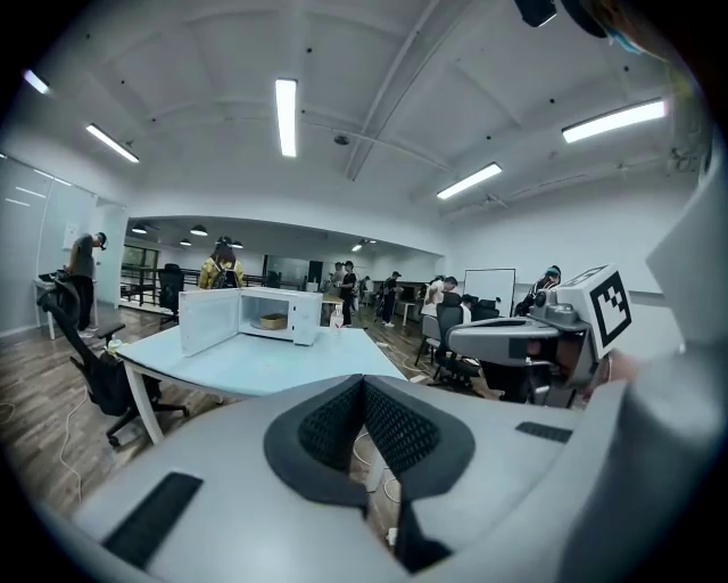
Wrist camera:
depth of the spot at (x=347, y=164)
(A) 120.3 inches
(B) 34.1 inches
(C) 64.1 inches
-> A
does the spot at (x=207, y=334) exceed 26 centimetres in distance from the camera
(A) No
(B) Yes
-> B
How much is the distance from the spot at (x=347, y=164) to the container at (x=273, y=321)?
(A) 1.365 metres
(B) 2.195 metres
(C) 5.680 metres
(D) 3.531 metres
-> D
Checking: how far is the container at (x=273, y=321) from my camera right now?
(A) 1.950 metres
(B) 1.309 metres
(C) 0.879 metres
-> C
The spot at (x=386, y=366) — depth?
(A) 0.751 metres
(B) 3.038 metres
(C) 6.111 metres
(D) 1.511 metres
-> A
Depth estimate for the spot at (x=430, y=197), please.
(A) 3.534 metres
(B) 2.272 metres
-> A
